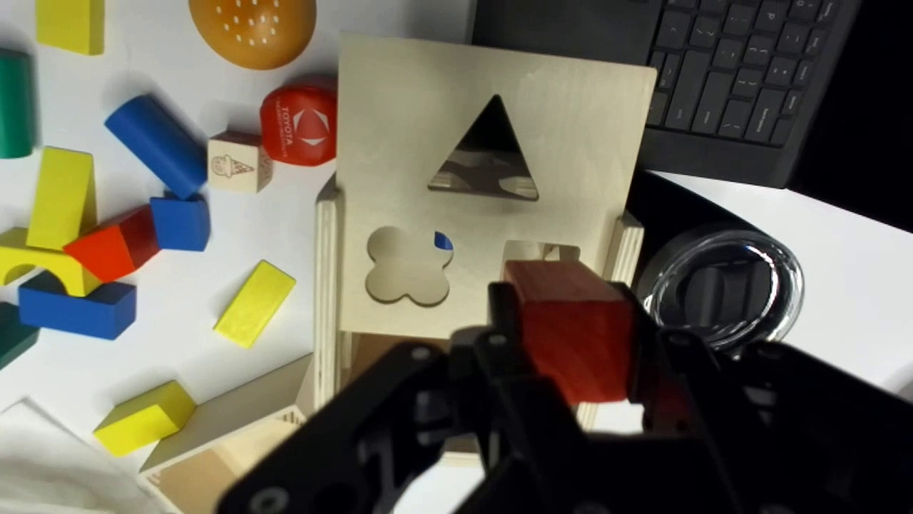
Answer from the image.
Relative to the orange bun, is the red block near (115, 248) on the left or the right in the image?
left
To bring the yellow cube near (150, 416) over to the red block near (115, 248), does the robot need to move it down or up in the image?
up
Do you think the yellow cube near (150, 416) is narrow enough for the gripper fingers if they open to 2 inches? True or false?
true
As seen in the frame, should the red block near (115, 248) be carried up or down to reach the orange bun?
up
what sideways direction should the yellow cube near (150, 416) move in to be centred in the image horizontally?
right
